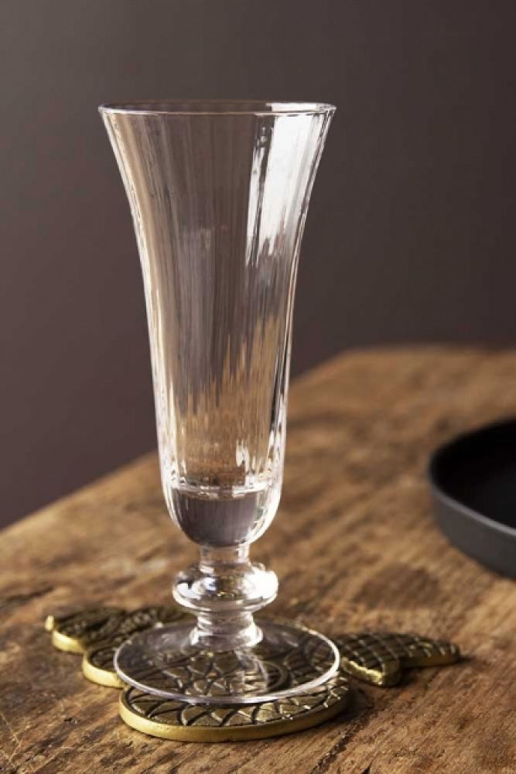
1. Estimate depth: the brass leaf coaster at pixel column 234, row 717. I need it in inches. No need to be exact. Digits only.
22
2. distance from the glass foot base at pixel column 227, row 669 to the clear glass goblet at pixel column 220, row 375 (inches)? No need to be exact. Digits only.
4
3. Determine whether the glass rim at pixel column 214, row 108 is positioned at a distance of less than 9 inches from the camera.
no
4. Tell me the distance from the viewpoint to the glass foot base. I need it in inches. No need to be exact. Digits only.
24
